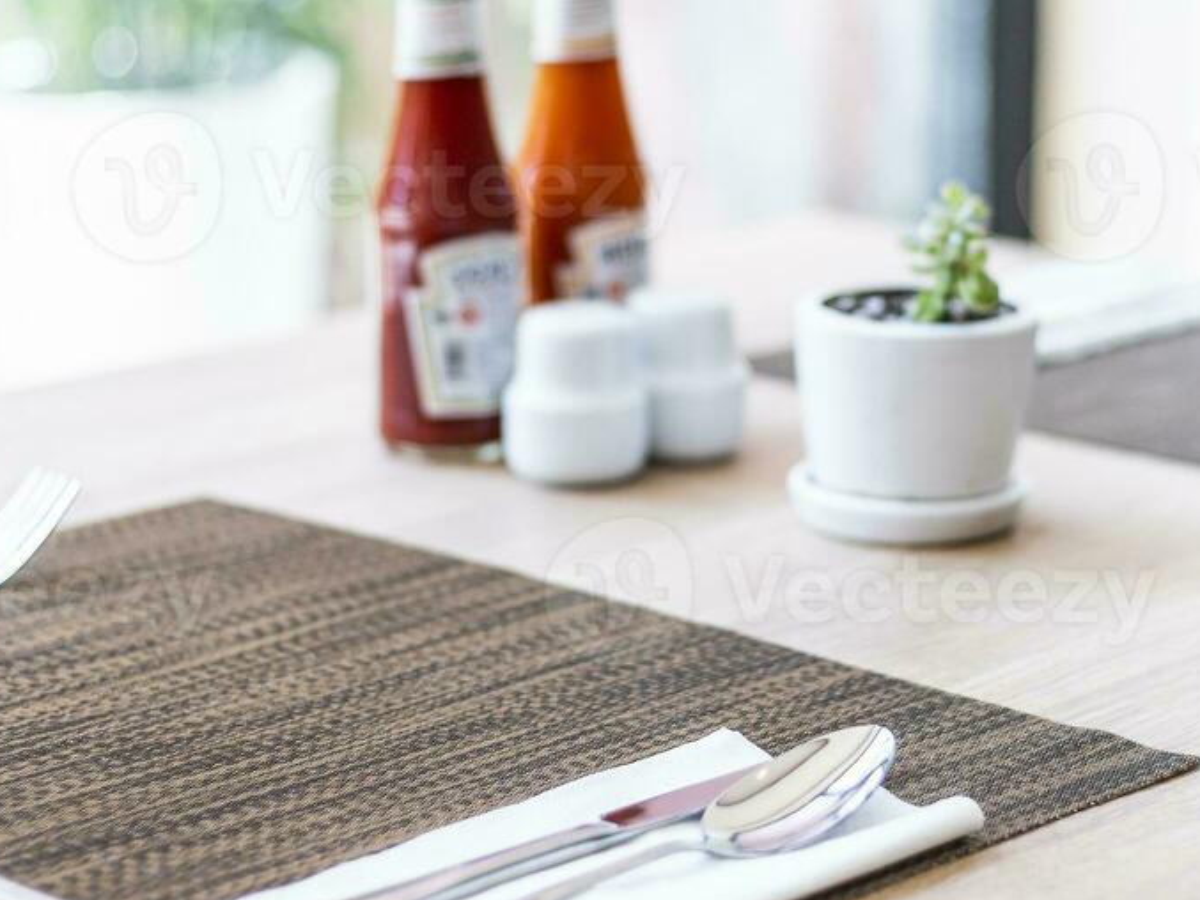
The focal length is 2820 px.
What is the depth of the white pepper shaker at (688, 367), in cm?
123.3
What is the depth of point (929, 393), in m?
1.12
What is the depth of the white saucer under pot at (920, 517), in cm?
112.7
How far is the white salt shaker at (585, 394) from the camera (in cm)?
119.5
